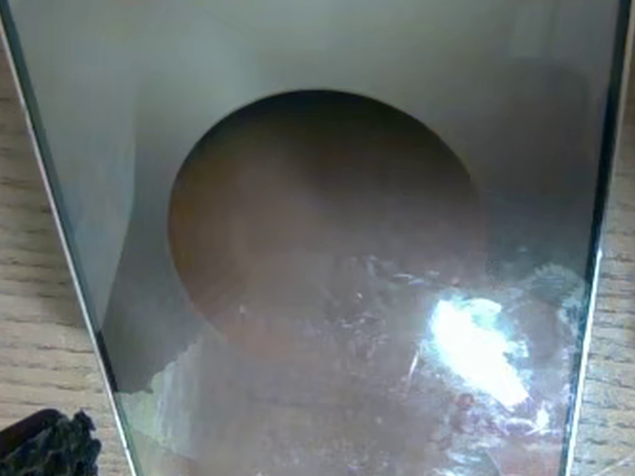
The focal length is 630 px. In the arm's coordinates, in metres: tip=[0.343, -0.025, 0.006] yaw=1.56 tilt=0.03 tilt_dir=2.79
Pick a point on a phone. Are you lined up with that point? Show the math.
Phone: pixel (321, 58)
Going straight down, the gripper lands at: (377, 410)
Error right in the picture ≈ -0.008 m
Error up in the picture ≈ 0.057 m
Picture right, in the arm's axes = (cos(yaw), sin(yaw)) = (cos(1.56), sin(1.56)) = (0.011, 1.000)
Picture up, in the arm's axes = (-sin(yaw), cos(yaw)) = (-1.000, 0.011)
Move = error right × picture right + error up × picture up = -0.008 × (0.011, 1.000) + 0.057 × (-1.000, 0.011) = (-0.057, -0.007) m
Target = tip + move = (0.343, -0.025) + (-0.057, -0.007) = (0.286, -0.032) m
Length of the move = √((-0.057)² + (-0.007)²) = 0.057 m
Lined up (within 0.02 m)? 0.057 ≥ 0.02, so no
